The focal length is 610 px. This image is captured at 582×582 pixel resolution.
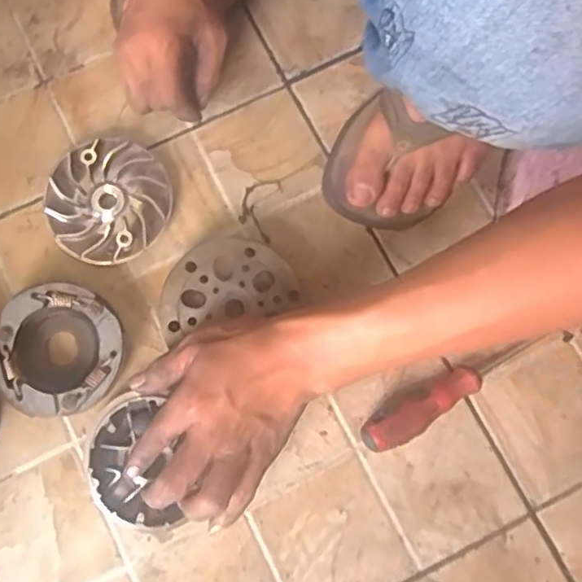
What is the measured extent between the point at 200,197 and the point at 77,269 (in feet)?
0.409

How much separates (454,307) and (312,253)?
0.579ft

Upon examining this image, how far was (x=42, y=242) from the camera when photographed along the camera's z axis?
50.2 centimetres

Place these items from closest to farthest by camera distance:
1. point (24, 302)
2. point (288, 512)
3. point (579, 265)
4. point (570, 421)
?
point (579, 265)
point (24, 302)
point (288, 512)
point (570, 421)

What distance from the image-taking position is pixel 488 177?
58.6cm

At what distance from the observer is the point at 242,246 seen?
0.505 m

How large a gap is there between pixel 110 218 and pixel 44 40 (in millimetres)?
187

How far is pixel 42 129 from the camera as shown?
510mm

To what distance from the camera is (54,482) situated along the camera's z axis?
48.6 cm

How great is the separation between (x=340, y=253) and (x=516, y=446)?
20.3 cm

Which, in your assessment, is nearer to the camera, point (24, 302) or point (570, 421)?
point (24, 302)

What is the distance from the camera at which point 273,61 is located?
1.824ft

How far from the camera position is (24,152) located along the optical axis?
50.4cm

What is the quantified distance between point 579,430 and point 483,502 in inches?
3.91

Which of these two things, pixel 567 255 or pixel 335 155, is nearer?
pixel 567 255

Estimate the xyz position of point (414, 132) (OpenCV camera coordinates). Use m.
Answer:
(0.098, -0.134, 0.530)

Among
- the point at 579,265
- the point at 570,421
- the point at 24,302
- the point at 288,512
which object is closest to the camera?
the point at 579,265

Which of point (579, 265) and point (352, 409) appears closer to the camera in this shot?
point (579, 265)

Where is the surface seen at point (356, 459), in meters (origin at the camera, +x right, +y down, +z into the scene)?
(0.045, 0.130, 0.528)

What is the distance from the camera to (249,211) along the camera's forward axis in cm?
53.7

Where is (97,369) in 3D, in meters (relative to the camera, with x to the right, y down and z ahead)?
(-0.154, 0.061, 0.474)

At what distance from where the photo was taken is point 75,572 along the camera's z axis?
0.482 metres

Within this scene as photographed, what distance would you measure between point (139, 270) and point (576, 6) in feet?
1.347
